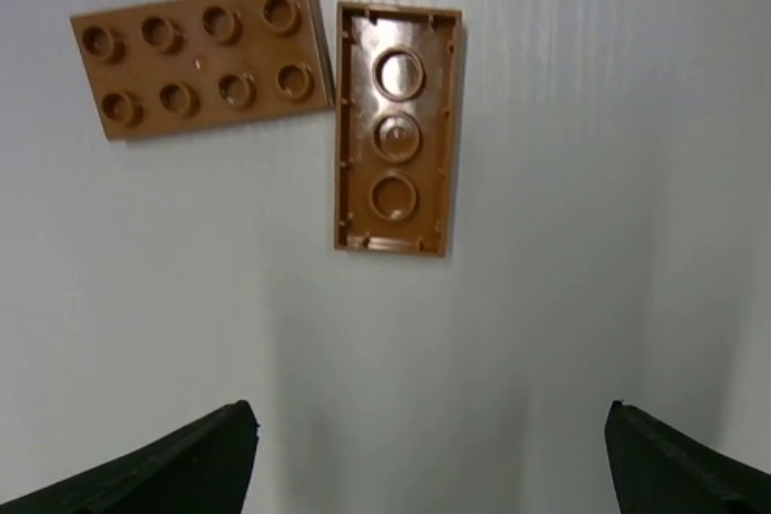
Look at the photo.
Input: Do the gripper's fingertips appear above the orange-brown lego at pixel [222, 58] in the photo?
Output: no
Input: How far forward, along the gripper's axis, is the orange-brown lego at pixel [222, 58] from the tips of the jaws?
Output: about 7.9 cm
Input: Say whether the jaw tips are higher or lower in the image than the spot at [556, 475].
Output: higher
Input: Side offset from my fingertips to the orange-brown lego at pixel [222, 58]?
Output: left by 5.4 cm
